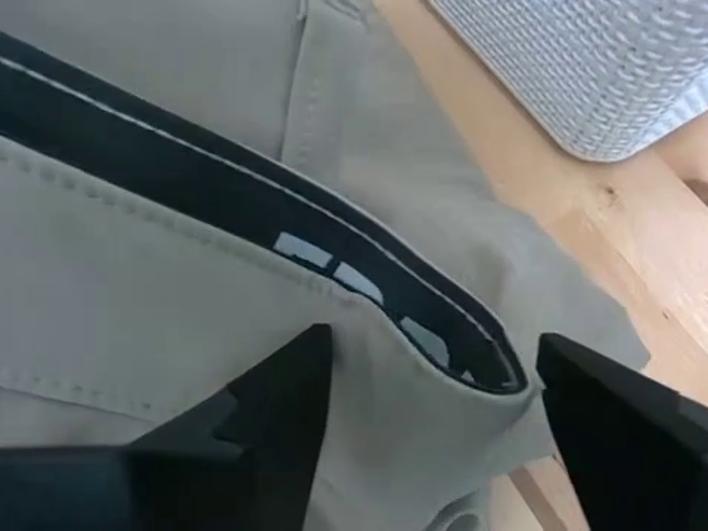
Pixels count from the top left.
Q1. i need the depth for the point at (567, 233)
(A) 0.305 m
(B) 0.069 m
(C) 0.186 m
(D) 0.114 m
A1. (C) 0.186 m

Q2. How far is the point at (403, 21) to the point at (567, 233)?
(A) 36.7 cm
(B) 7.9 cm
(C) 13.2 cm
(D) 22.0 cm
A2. (C) 13.2 cm

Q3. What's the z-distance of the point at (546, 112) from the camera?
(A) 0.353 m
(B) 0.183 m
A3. (B) 0.183 m

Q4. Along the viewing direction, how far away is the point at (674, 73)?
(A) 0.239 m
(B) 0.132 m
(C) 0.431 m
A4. (B) 0.132 m

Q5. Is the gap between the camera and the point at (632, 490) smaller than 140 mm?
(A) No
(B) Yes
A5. (B) Yes

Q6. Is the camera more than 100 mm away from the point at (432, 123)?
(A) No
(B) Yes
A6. (B) Yes

